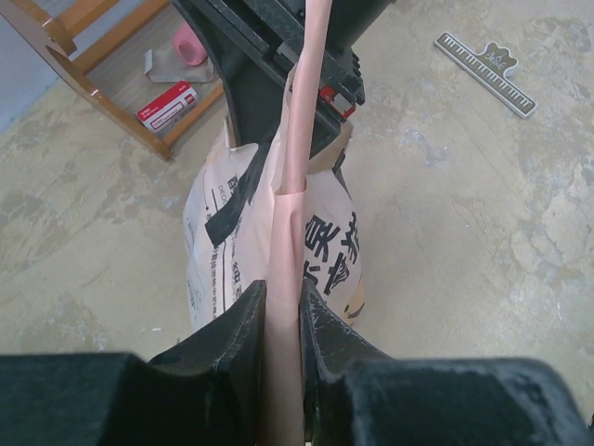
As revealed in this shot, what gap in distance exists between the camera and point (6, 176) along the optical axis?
42.8 cm

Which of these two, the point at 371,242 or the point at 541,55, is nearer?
the point at 371,242

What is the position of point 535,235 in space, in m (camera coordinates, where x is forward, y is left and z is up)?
(0.379, -0.248, -0.010)

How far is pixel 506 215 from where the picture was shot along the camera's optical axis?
38.7 cm

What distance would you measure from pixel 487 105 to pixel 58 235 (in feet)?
1.711

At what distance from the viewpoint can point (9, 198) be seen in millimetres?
418

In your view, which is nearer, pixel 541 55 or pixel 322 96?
pixel 322 96

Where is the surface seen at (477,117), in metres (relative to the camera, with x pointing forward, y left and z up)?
(0.427, -0.210, 0.129)

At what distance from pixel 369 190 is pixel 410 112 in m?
0.114

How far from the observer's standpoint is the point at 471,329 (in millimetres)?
352

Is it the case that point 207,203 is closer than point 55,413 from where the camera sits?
No

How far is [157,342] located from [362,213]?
0.821 ft

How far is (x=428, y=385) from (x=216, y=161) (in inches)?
8.30

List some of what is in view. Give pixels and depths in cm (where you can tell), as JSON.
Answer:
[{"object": "bag", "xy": [325, 246]}, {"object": "ruler", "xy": [487, 72], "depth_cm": 43.7}]

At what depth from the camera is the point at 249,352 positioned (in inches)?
3.30

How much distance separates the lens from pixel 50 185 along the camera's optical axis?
1.381ft

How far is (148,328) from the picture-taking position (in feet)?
1.194

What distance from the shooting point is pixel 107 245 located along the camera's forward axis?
0.394 m
